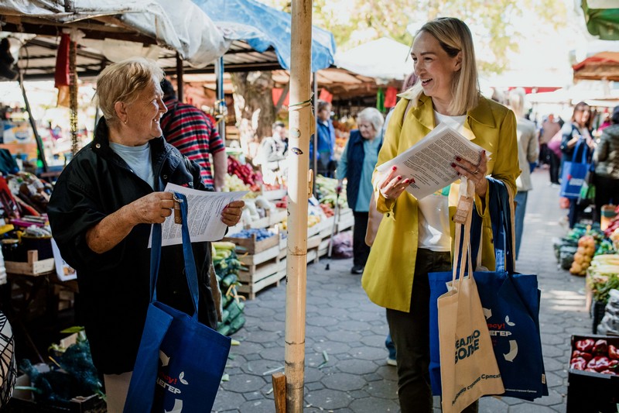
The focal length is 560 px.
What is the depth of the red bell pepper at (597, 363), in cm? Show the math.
Endpoints: (587, 364), (609, 364)
True span ≈ 13.0 cm
Apparent span = 609 - 587 = 22 px
Depth = focal length * true span / apparent span = 560 * 13.0 / 22 = 330.9 cm
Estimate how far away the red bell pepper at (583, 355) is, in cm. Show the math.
Endpoints: (571, 354), (592, 357)
True span ≈ 12.9 cm
Apparent span = sqrt((592 - 571)^2 + (357 - 354)^2) = 21 px
Depth = focal length * true span / apparent span = 560 * 12.9 / 21 = 344.0 cm
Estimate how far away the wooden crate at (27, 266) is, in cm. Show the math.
Endpoints: (4, 262), (54, 262)
True span ≈ 35.8 cm
Apparent span = 54 - 4 = 50 px
Depth = focal length * true span / apparent span = 560 * 35.8 / 50 = 401.0 cm
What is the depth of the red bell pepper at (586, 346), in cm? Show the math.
Endpoints: (575, 343), (595, 343)
True span ≈ 12.4 cm
Apparent span = 595 - 575 = 20 px
Depth = focal length * true span / apparent span = 560 * 12.4 / 20 = 347.2 cm
